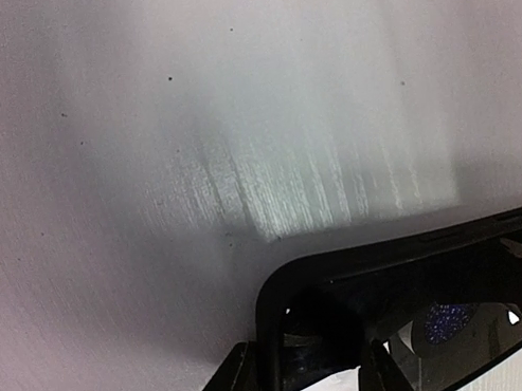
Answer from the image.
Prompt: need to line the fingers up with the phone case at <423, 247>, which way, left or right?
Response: Right

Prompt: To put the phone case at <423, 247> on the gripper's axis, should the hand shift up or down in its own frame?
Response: Up

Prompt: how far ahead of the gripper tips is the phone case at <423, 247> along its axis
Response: 24 mm

